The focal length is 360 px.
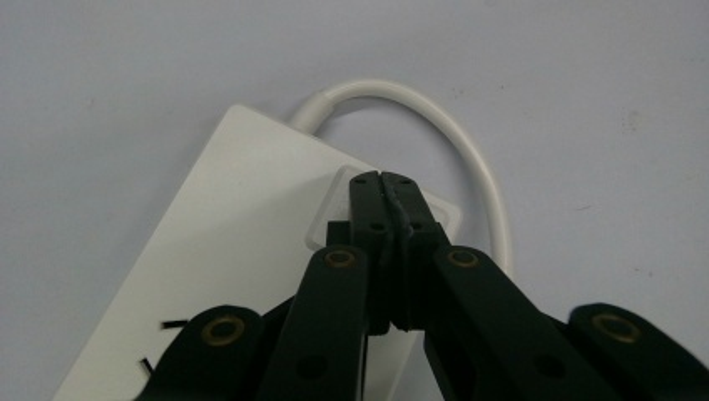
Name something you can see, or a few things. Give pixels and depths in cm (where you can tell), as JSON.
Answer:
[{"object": "white cord", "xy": [450, 132]}, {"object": "power strip", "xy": [243, 243], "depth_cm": 11.0}]

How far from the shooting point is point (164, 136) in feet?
0.46

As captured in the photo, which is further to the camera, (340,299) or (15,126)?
(15,126)

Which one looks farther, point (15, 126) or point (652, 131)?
point (652, 131)

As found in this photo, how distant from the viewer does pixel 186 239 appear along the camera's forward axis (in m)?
0.11

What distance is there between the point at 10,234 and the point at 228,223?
86 mm

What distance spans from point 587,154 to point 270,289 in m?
0.14

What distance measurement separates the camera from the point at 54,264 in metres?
0.13

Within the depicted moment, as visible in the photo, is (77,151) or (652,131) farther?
(652,131)

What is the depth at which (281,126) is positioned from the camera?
0.12 meters

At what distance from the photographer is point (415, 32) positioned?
158 millimetres

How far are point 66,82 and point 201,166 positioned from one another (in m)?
0.08

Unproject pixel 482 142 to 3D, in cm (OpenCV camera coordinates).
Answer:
(5.3, -2.4, 14.9)

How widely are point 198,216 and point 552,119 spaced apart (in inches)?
5.70

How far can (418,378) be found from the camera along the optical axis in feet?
0.42

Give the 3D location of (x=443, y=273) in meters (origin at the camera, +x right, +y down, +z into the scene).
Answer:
(0.017, 0.014, 0.070)

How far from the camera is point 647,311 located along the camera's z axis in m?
0.14

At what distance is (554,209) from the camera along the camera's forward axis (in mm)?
146
